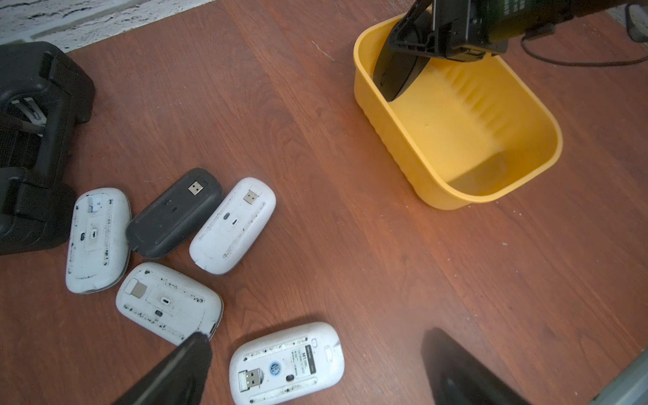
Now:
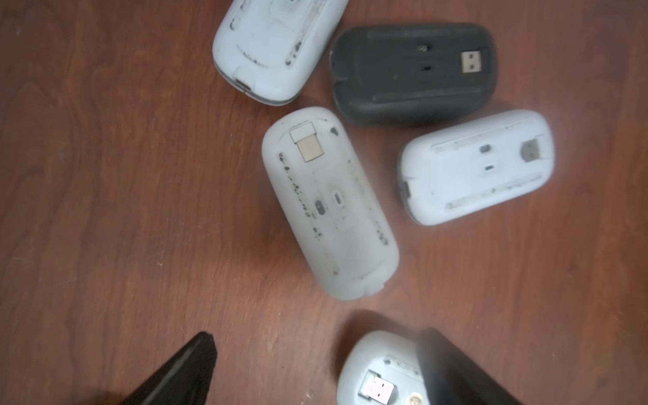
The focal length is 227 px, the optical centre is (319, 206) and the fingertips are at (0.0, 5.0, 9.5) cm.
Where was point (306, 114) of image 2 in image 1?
[130, 275]
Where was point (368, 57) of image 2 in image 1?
[142, 229]
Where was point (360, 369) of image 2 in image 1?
[234, 376]
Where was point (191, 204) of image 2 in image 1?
[103, 368]
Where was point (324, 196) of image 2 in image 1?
[158, 305]
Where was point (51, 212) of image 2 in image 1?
out of view
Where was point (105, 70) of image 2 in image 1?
[24, 339]
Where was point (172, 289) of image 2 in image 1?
out of view
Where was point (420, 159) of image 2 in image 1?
[195, 248]
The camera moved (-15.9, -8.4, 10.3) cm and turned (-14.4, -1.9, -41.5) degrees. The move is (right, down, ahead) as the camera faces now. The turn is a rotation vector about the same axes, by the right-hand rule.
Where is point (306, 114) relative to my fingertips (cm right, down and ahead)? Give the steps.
Match in image 1: (130, 275)
Lens distortion: small
Corrected for the turn = (130, 275) rotated by (14.4, 1.9, 41.5) degrees = (158, 81)
Parallax in x = 158 - 306 = -148 px
Pixels from centre = 158 - 319 = -161 px
Depth = (focal length · move right - pixels from centre · move ahead) / parallax = (227 · (-15.9) - (-161) · 10.3) / (-148) = (-3609.3 - (-1658.3)) / (-148) = -1951 / (-148) = 13.2 cm
Right of the camera ≈ -0.7 cm
Down from the camera ≈ -5.0 cm
Offset = (right, down, depth) - fingertips = (-0.7, -5.0, 13.2) - (0.0, 5.0, 9.5) = (-0.7, -10.0, 3.7) cm
Between the fingers? no
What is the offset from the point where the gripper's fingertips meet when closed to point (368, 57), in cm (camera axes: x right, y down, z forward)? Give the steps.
Match in image 1: (142, 229)
Lens distortion: small
Corrected for the turn = (142, 229) rotated by (14.4, 1.9, 41.5) degrees = (191, 49)
Parallax in x = 191 - 368 = -177 px
Pixels from centre = 191 - 319 = -128 px
Depth = (focal length · move right - pixels from centre · move ahead) / parallax = (227 · (-15.9) - (-128) · 10.3) / (-177) = (-3609.3 - (-1318.4)) / (-177) = -2290.9 / (-177) = 12.9 cm
Right of the camera ≈ 2.8 cm
Down from the camera ≈ -8.0 cm
Offset = (right, down, depth) - fingertips = (2.8, -8.0, 12.9) - (0.0, 5.0, 9.5) = (2.8, -13.0, 3.4) cm
Between the fingers? no
